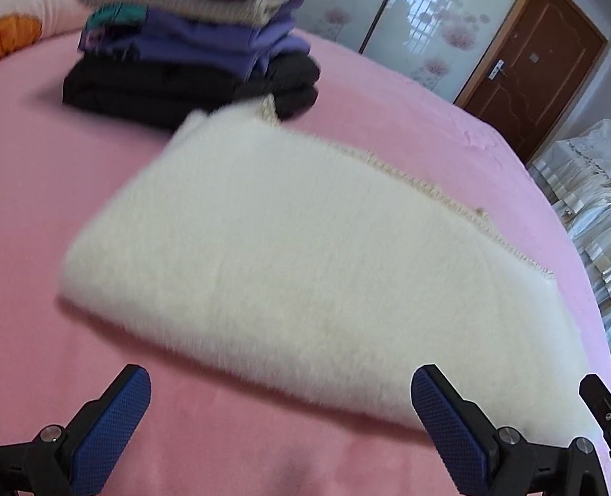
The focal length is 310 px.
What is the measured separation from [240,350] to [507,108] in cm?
301.7

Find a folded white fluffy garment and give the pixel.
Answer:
(306,260)

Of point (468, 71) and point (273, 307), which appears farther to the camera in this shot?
point (468, 71)

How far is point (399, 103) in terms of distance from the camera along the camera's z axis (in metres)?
0.75

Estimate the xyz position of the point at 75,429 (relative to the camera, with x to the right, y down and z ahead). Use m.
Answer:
(-0.060, 0.046, 0.055)

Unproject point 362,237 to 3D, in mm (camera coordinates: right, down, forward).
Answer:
(41, -8, 221)

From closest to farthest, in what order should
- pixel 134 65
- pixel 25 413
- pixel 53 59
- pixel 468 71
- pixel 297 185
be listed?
1. pixel 25 413
2. pixel 297 185
3. pixel 134 65
4. pixel 53 59
5. pixel 468 71

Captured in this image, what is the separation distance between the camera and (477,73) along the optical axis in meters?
1.60

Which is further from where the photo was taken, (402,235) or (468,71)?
(468,71)

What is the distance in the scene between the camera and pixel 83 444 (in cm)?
5.2

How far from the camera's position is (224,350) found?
5.62 inches

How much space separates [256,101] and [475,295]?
0.29 meters

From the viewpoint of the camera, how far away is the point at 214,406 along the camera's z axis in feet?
0.48

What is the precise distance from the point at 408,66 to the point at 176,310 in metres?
2.13

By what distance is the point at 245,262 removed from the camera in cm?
16.9

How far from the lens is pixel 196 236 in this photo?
0.17 metres

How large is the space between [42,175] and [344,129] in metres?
0.41

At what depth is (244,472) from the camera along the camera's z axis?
0.416 ft
